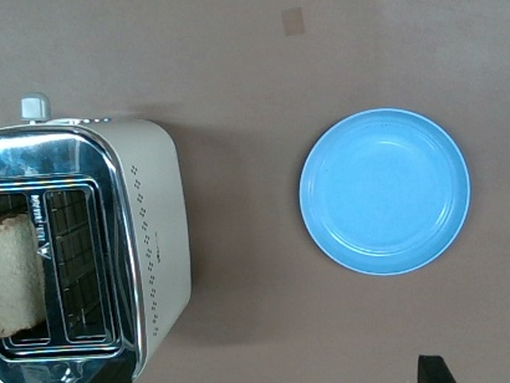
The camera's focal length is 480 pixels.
One statement says the blue plate at 386,184 is right of the image centre; another says it is left. Which should be rejected, the second or the first?
[a] the second [b] the first
Answer:
[a] the second
Scanning the image from right to left, would you reach the toaster after or before the gripper?
[a] before [b] after
Answer:
[b] after
Swinging the camera left or right would put the toaster closer to the centre of view. Which is it?
[a] left [b] right
Answer:
[a] left
